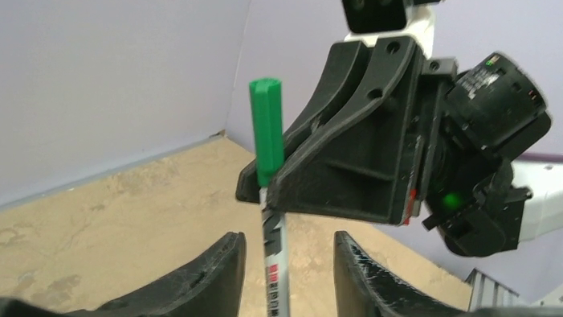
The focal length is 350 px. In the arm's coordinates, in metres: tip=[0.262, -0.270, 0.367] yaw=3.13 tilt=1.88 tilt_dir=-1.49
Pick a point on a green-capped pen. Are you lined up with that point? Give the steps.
Green-capped pen: pixel (275, 266)
Where the gripper would land, going straight down: (289, 237)
Gap right in the picture ≈ -0.004 m
Gap up in the picture ≈ -0.011 m
Picture right, in the arm's axes = (cos(yaw), sin(yaw)) = (cos(3.13), sin(3.13)) = (-1.000, 0.012)
Picture up, in the arm's axes = (-sin(yaw), cos(yaw)) = (-0.012, -1.000)
Move = gap right · picture right + gap up · picture up = -0.004 · (-1.000, 0.012) + (-0.011) · (-0.012, -1.000) = (0.004, 0.011) m
New position = tip + move = (0.262, -0.270) + (0.004, 0.011) = (0.266, -0.259) m
Length of the move = √(0.004² + 0.011²) = 0.012 m
Lined up (within 0.02 m)? 0.012 < 0.02, so yes
